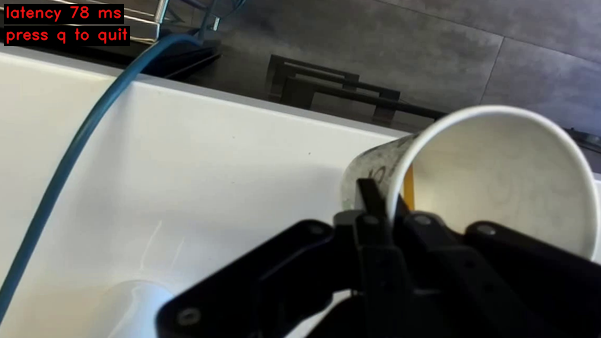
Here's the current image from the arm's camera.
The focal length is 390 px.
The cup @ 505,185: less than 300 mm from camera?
yes
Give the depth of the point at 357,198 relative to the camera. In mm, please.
157
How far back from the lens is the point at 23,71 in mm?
277
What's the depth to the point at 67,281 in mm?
337
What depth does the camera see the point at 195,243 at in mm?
337
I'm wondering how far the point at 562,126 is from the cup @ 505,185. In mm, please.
1314
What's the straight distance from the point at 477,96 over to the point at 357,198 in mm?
1203
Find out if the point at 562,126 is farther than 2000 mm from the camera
no
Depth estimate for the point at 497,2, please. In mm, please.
1121
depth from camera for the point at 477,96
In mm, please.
1208
